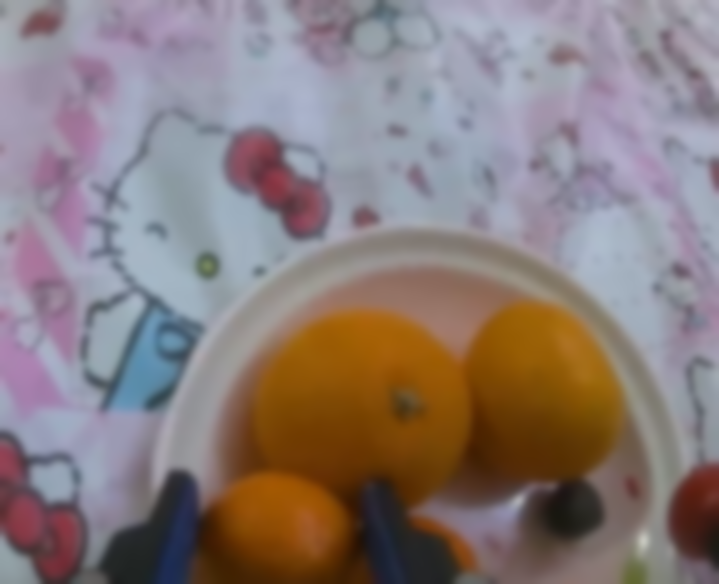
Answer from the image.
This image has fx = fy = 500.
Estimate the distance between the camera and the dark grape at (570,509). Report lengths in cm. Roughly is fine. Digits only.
16
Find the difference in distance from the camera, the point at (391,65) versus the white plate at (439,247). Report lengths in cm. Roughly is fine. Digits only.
5
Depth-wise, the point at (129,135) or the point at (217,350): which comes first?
point at (217,350)
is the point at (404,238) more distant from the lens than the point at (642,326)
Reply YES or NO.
NO
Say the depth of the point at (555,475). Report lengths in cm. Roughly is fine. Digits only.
15
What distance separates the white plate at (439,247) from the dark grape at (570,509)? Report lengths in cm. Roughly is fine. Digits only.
11
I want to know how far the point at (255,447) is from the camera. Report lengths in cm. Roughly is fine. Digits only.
15
